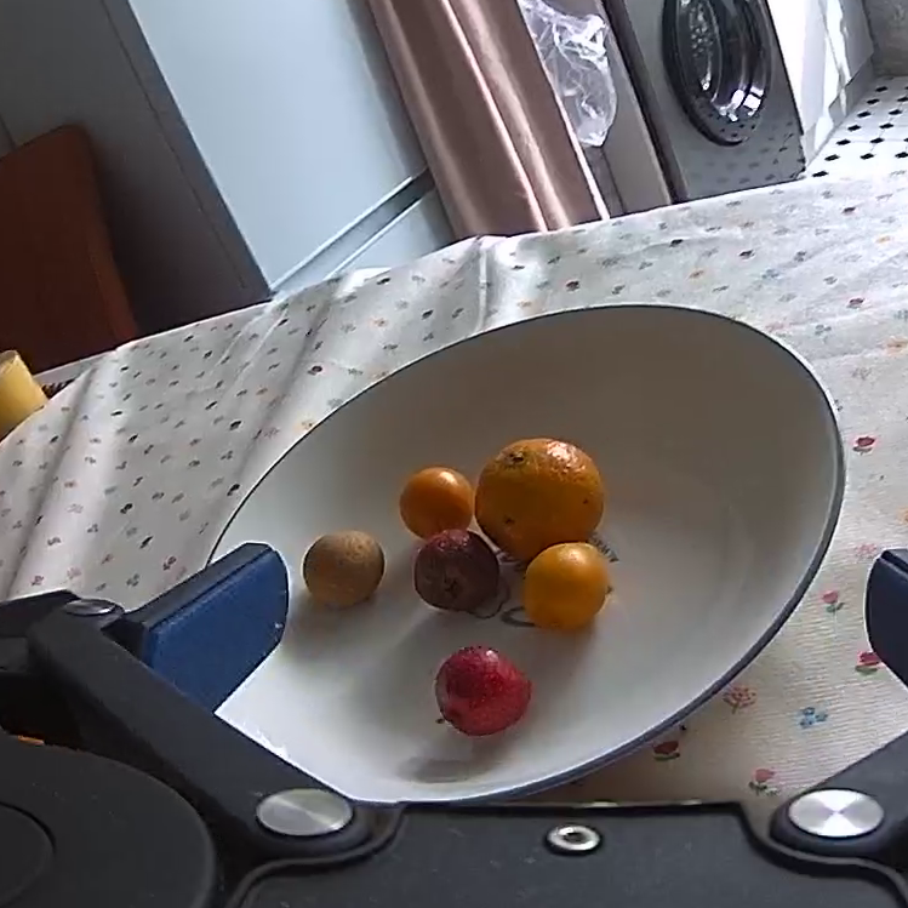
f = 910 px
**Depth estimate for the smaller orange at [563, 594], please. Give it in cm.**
24.6 cm or so.

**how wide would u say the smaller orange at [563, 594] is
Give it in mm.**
Maybe 25 mm.

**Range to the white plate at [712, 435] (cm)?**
Somewhere near 28.8 cm.

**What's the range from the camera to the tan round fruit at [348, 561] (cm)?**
I'd say 28.6 cm.

